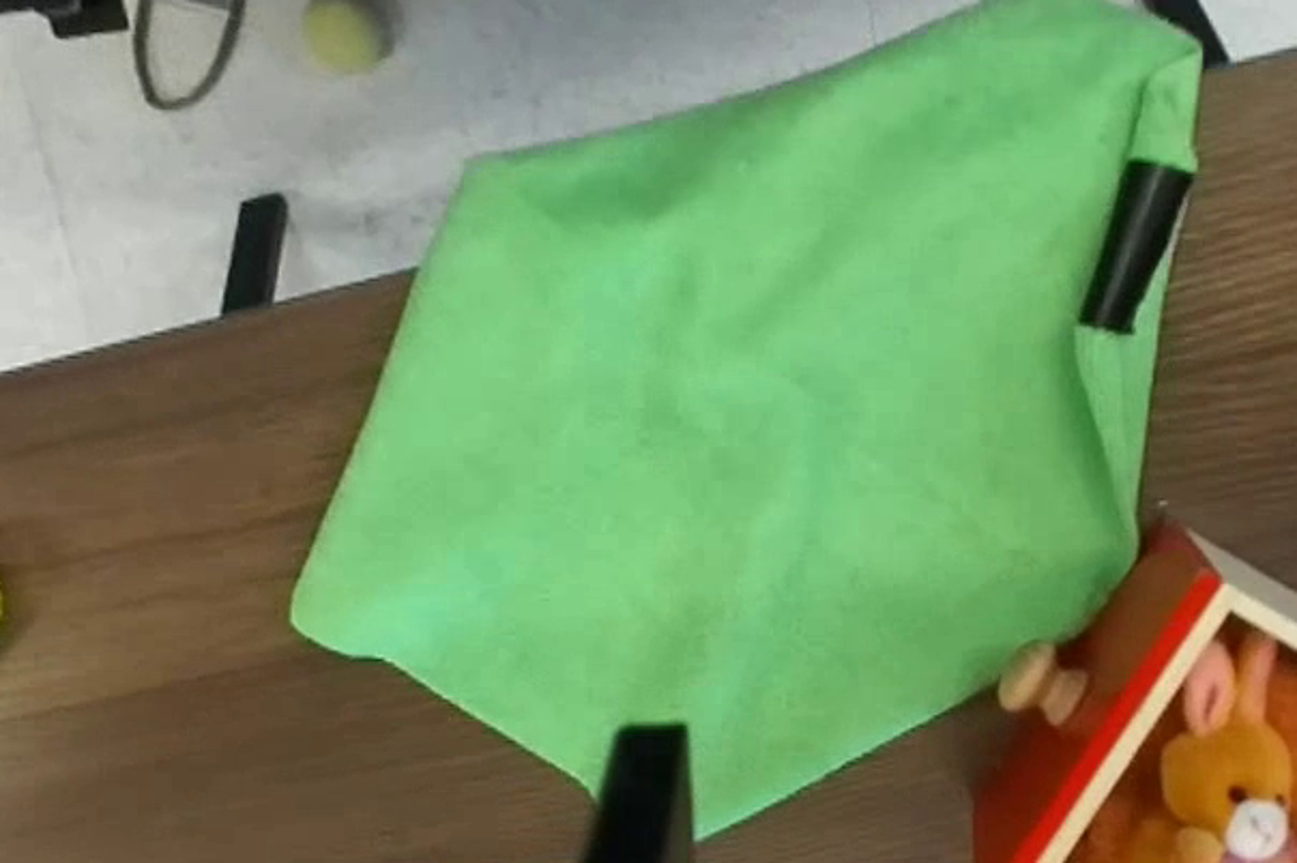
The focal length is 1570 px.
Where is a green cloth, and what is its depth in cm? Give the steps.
Location: (754, 406)
Edge pixels: (436, 234), (1137, 506)
Apparent size = √((1137 − 436)² + (506 − 234)²) = 752 px
Physical size ≈ 22.3 cm
Distance from the camera = focal length × physical size / apparent size = 1570 × 22.3 / 752 = 46.6 cm
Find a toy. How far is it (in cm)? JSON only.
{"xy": [1229, 778], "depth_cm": 43.8}
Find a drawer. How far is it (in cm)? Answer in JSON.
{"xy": [1040, 795], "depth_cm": 45.1}
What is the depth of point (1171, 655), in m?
0.426
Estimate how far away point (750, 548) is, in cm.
48.4
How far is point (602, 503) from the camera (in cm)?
48.7
